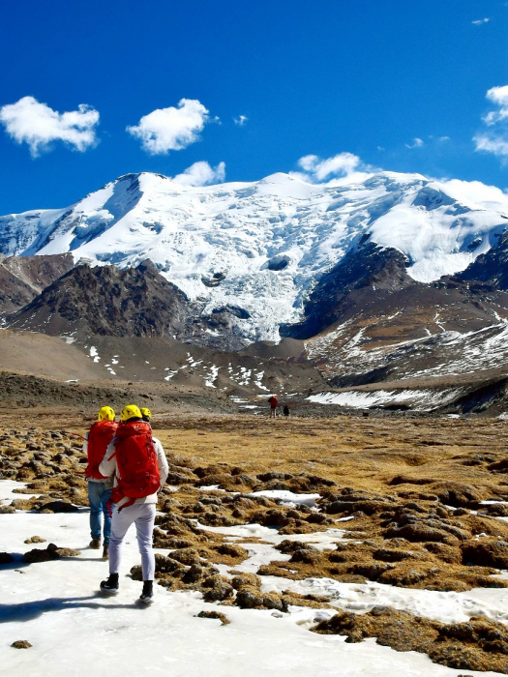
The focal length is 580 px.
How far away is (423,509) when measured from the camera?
54.5 ft

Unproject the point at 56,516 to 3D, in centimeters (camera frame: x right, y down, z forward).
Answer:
(-493, 446, 1451)

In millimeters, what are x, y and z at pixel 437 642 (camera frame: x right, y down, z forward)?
(2526, 4182, 7980)

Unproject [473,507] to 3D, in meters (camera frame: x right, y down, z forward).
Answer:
(6.94, 5.34, 18.36)

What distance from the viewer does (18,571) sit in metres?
9.91

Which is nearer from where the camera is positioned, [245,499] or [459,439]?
[245,499]

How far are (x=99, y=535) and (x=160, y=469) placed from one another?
299cm

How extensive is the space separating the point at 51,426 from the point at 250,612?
51974mm

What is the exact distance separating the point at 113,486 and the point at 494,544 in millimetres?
8074

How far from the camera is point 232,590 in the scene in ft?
31.9

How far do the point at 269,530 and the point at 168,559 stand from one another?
5041 mm

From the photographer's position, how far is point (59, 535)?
502 inches

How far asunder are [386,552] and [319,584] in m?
2.24

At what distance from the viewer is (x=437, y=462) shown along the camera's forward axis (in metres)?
30.2

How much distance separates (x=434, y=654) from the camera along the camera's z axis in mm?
7559

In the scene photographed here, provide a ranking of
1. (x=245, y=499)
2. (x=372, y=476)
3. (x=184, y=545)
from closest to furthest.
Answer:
(x=184, y=545)
(x=245, y=499)
(x=372, y=476)

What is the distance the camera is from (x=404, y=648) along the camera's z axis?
7.83 metres

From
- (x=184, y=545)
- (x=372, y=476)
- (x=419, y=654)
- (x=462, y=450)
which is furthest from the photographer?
(x=462, y=450)

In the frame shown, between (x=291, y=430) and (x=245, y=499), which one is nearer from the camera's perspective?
(x=245, y=499)

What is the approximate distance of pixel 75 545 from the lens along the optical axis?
40.1ft

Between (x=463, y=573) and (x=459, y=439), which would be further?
(x=459, y=439)

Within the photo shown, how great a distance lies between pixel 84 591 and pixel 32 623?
144 cm

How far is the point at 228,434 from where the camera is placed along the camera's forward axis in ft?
171
